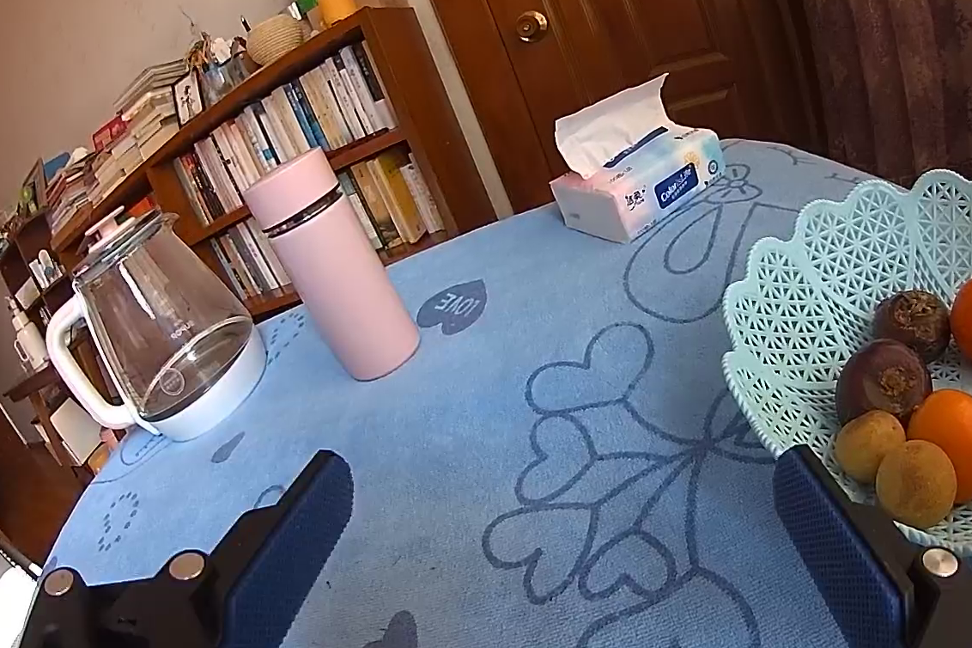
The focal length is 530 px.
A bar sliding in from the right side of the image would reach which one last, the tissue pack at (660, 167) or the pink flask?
the pink flask
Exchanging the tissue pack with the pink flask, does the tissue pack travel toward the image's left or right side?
left
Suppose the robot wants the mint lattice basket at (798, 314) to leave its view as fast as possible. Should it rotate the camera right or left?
left
